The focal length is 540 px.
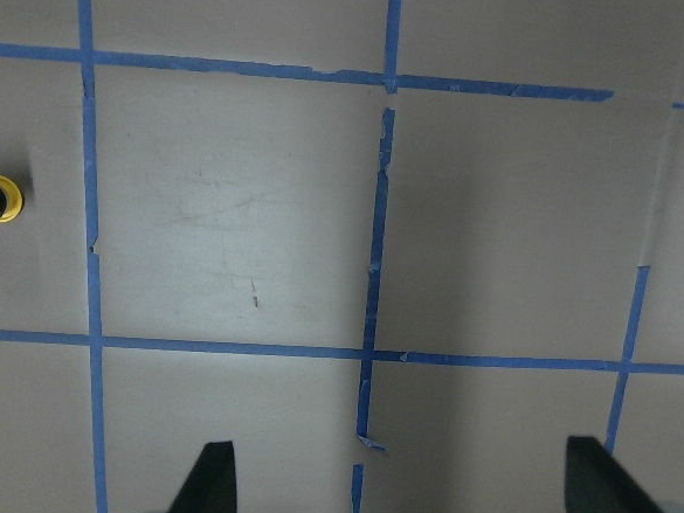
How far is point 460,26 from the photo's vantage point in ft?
1.404

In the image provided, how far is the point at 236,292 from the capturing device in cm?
47.5

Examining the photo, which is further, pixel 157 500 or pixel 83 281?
pixel 157 500

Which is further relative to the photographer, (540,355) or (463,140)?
(540,355)

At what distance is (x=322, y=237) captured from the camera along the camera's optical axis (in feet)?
1.527

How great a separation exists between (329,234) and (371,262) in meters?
0.044

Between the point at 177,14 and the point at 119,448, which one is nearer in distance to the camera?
the point at 177,14

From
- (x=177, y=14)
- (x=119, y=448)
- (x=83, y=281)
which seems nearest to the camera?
(x=177, y=14)

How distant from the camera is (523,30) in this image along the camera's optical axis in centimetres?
43.0

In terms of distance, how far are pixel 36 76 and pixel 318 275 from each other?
27.4 centimetres

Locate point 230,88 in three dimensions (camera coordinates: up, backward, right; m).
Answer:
(0.135, -0.436, -0.089)

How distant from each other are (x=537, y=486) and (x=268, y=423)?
271mm

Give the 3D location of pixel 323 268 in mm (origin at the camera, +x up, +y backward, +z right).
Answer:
(-10, -472, -16)

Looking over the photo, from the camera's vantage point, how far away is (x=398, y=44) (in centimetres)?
43.0

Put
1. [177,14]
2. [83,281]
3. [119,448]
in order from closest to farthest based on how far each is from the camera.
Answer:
[177,14]
[83,281]
[119,448]

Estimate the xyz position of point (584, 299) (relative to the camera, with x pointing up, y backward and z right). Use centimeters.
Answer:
(-3.9, -48.4, 21.8)

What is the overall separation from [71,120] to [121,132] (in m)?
0.039

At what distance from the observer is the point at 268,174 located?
452 millimetres

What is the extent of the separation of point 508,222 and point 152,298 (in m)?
0.315

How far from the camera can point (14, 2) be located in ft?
1.371

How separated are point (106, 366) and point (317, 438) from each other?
20.2 centimetres

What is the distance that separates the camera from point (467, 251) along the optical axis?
0.471 m

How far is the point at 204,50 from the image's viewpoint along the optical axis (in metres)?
0.429
